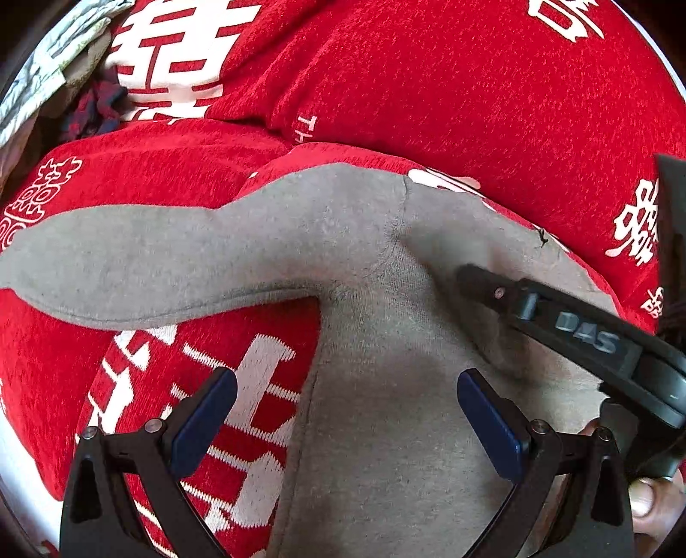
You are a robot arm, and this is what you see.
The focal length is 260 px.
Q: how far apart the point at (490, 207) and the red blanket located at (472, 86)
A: 0.169 m
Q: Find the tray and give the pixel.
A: can't see any tray
